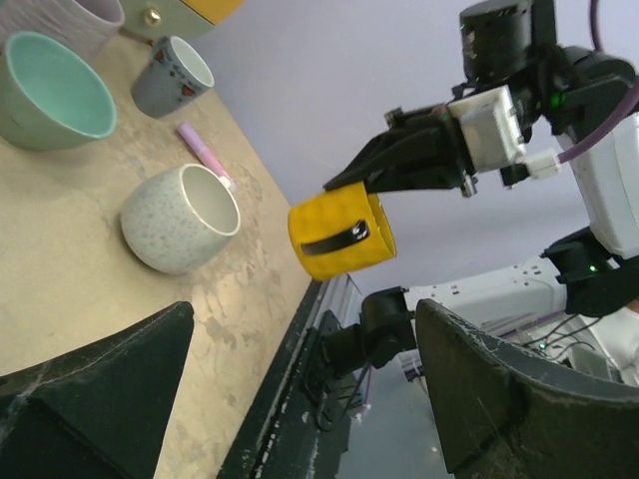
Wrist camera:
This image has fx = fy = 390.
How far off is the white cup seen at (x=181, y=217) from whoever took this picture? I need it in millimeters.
Approximately 330 millimeters.
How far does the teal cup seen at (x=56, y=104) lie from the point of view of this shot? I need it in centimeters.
It's roughly 34.3 centimeters from the lens.
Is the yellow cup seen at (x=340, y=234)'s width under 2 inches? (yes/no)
no
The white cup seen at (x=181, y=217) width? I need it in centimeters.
Approximately 10.8 centimeters.
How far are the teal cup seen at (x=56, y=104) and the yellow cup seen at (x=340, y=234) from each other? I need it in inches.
Around 11.0 inches, point to point.
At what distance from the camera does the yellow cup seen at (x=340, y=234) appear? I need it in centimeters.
It's 34.1 centimeters away.
